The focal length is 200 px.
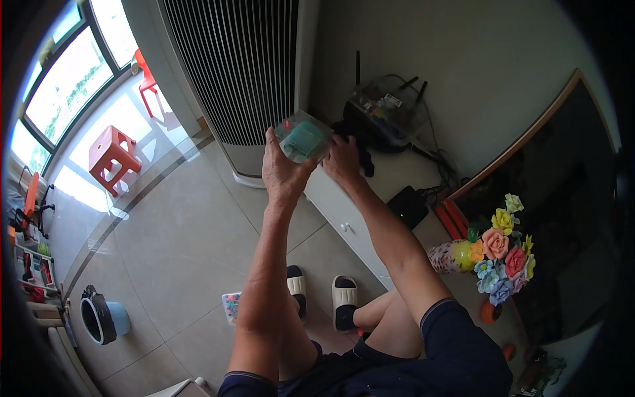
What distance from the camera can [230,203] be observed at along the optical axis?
89.1 cm

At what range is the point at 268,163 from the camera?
0.351m

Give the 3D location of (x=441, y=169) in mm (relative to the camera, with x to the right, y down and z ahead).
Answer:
(412, -97, 585)

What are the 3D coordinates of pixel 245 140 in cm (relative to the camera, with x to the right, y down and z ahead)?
(-22.3, -17.7, 57.6)

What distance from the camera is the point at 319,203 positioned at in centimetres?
79.6

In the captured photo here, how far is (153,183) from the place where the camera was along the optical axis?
878 millimetres

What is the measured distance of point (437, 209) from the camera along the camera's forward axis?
0.519 meters

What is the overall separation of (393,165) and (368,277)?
51.2 cm

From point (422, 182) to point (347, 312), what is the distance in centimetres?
57.1

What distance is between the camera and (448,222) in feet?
1.640

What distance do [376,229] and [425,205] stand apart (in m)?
0.240

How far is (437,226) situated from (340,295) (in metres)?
0.469

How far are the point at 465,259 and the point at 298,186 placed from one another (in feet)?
1.292

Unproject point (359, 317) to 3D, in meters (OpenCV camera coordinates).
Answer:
(0.140, 0.403, 0.593)

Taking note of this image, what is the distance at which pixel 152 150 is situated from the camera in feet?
5.955

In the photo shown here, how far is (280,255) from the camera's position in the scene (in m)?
0.329

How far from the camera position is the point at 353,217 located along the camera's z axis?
25.95 inches

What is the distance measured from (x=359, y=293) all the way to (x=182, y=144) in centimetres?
121.7
